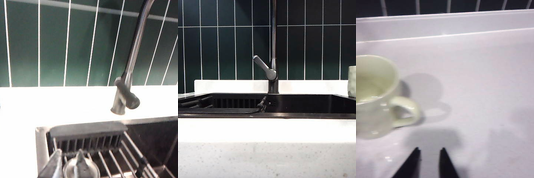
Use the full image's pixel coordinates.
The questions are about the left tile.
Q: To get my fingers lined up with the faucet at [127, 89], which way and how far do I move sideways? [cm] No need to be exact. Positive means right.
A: 12
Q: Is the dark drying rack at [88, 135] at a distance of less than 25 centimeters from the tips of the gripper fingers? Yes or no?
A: no
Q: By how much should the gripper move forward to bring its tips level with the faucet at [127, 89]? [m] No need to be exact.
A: 0.32
